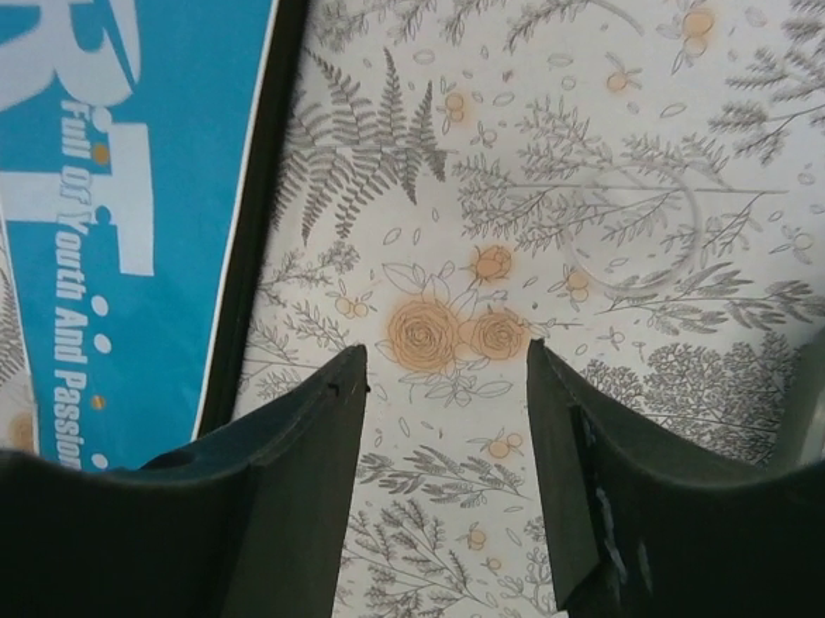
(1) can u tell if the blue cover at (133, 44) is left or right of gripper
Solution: left
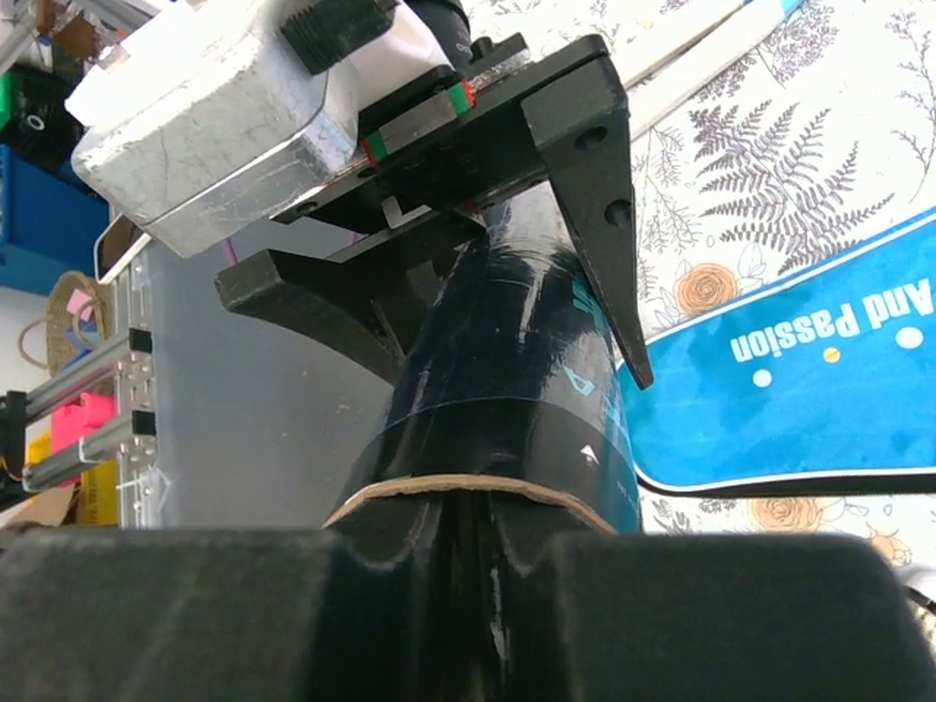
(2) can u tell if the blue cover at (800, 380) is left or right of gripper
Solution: right
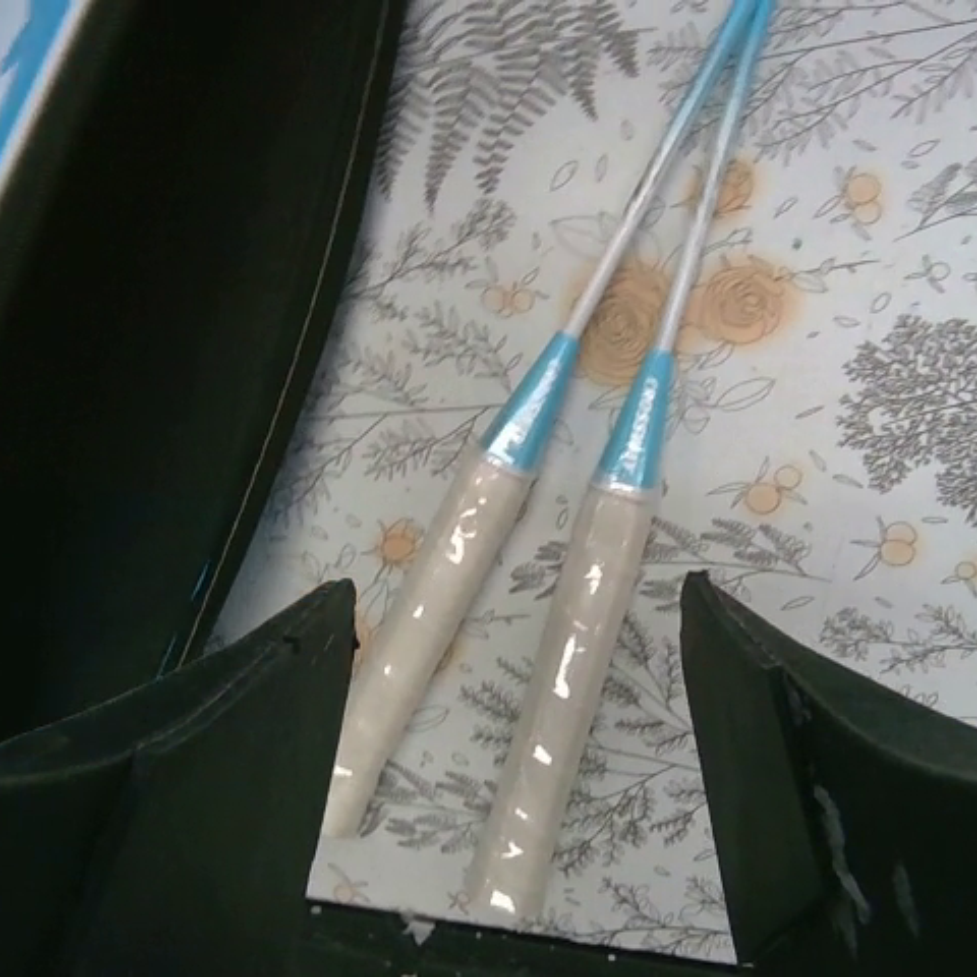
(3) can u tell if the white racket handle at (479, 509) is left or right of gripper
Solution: left
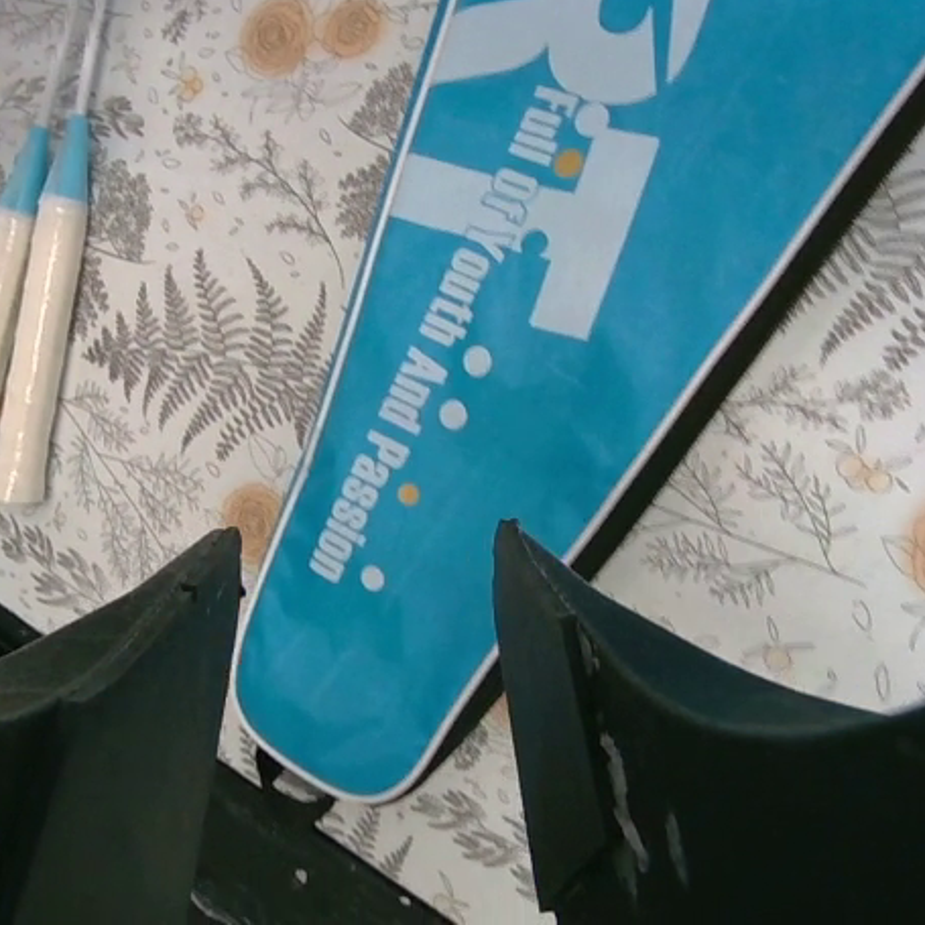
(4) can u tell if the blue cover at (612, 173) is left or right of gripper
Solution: right
